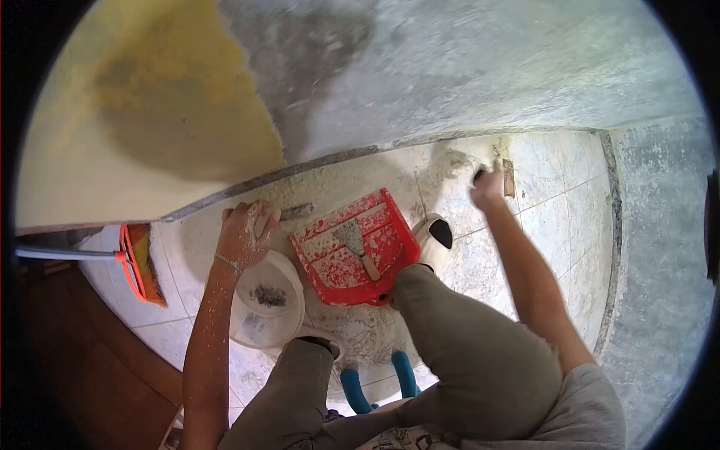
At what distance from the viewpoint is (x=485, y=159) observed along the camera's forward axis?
665 mm

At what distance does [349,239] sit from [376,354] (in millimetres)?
371

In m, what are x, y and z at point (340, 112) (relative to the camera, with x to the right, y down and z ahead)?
(-0.037, -0.143, 0.265)

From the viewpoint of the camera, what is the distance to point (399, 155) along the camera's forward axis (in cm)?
61.3

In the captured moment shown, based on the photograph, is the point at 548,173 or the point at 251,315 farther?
the point at 548,173

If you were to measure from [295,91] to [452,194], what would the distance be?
0.57 metres

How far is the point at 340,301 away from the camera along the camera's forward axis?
518 millimetres

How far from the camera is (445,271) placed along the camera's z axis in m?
0.67

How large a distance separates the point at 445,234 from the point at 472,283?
8.55 inches

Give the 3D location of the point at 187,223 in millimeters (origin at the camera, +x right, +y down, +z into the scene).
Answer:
(-498, -9, 489)

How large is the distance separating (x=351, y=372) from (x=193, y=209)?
2.143 ft

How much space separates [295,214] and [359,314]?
0.33 m

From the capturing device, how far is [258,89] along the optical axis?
0.15m

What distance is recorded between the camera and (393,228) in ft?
2.03

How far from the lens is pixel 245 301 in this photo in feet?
1.64

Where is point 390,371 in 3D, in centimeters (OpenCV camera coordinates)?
(6.8, 47.0, 64.2)

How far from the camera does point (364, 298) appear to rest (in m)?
0.53

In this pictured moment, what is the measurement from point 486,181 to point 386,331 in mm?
497

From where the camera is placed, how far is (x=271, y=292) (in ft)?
1.68
